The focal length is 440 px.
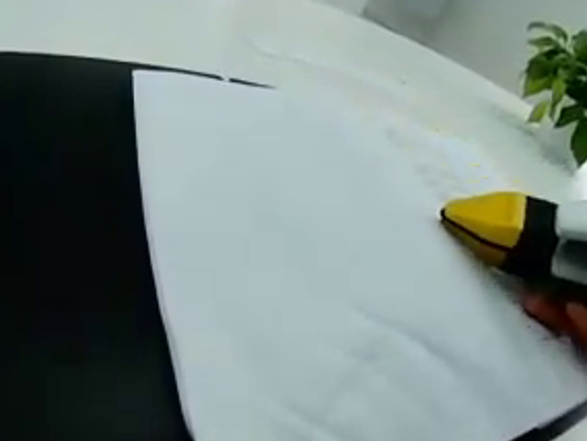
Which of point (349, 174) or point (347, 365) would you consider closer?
point (347, 365)

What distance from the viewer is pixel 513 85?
98.33 inches

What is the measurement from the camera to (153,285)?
15.6cm

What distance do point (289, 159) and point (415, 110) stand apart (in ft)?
1.02

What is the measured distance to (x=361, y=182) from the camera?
10.80 inches

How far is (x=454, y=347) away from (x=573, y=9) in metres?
2.91

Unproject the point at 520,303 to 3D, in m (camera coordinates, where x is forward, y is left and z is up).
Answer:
(0.236, -0.138, -0.048)

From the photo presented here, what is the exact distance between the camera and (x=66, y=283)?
0.460 feet

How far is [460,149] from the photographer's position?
0.43 m

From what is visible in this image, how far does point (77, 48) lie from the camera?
0.974 feet

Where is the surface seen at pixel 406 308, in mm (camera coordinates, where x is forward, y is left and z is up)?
(195, -53, -40)

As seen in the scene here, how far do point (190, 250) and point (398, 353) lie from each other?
9.6 cm

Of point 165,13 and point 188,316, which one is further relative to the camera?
point 165,13

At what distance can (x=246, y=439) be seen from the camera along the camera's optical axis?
12.0 cm

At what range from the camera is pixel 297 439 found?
0.414ft

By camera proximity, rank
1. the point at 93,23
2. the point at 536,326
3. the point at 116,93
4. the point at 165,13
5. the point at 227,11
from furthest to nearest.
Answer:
the point at 227,11 → the point at 165,13 → the point at 93,23 → the point at 116,93 → the point at 536,326

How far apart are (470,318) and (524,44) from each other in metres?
2.90

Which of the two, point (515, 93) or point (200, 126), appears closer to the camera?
point (200, 126)

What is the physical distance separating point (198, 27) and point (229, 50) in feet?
0.22

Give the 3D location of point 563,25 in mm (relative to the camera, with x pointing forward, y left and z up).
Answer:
(2165, -1688, 1279)

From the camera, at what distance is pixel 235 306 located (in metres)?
0.16

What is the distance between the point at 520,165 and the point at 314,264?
48.9 centimetres

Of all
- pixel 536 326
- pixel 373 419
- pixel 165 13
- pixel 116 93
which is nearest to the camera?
pixel 373 419
